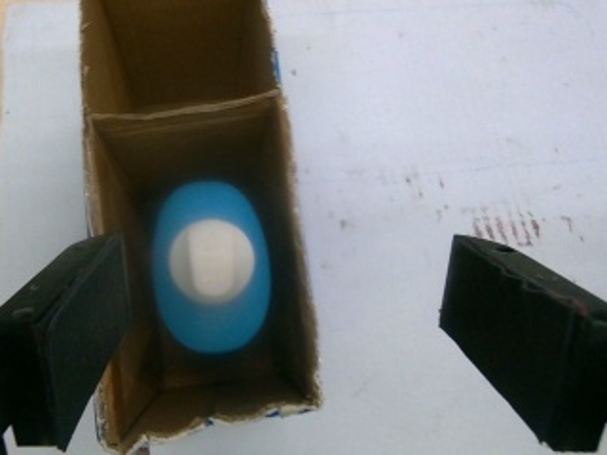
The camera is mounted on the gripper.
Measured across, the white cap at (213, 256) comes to 35 mm.
